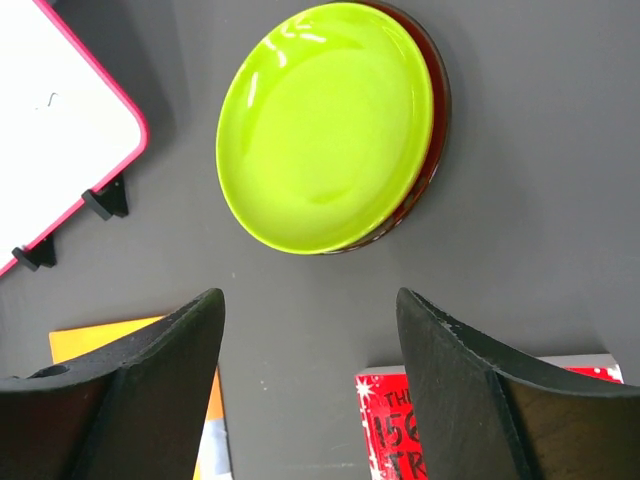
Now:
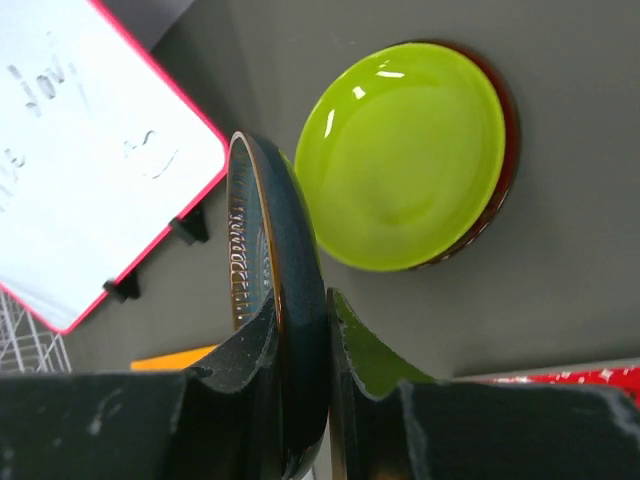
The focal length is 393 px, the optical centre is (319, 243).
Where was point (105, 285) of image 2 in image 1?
[14, 252]
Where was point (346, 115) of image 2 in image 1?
[271, 82]
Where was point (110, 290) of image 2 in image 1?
[20, 257]
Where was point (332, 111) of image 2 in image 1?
[255, 74]
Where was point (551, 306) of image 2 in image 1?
[465, 305]
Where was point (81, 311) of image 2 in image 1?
out of view
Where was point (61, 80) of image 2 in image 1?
out of view
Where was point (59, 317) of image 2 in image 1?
out of view
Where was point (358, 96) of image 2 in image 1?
[286, 61]
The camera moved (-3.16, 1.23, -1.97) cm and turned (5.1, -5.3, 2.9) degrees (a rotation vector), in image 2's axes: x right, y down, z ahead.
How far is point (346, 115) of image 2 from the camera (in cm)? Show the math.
Match in image 1: (271, 82)
Lens distortion: small
Without the rotation = (271, 82) rotated by (-5.1, 5.3, -2.9) degrees = (302, 124)
Shift in x = 302 − 346 = -44 px
Pixels from centre = 302 − 319 = -17 px
Depth = (focal length × move right − pixels from centre × move ahead) / shift = (393 × (-3.16) − (-17) × (-1.97)) / (-44) = (-1241.88 − 33.49) / (-44) = -1275.37 / (-44) = 29.0 cm
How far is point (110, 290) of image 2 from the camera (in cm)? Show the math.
Match in image 1: (20, 257)
Lens distortion: small
Without the rotation = (20, 257) rotated by (-5.1, 5.3, -2.9) degrees = (73, 304)
Shift in x = 73 − 110 = -37 px
Pixels from centre = 73 − 319 = -246 px
Depth = (focal length × move right − pixels from centre × move ahead) / shift = (393 × (-3.16) − (-246) × (-1.97)) / (-37) = (-1241.88 − 484.62) / (-37) = -1726.5 / (-37) = 46.7 cm
